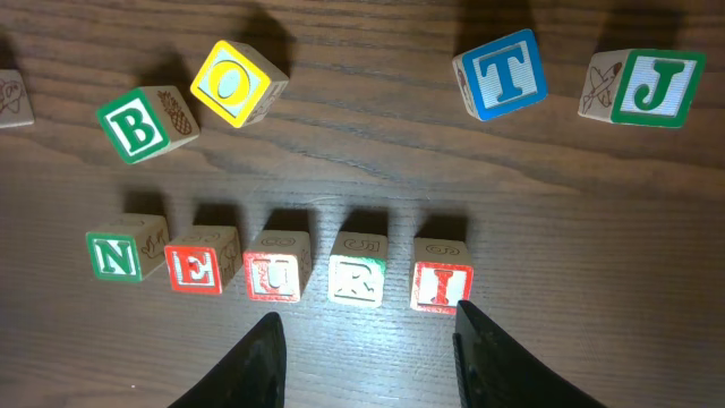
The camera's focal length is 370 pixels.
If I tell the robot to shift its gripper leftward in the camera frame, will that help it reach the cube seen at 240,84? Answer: yes
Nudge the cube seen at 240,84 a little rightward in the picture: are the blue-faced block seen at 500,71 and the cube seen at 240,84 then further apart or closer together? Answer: closer together
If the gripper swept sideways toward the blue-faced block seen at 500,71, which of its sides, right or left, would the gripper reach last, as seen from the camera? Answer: right
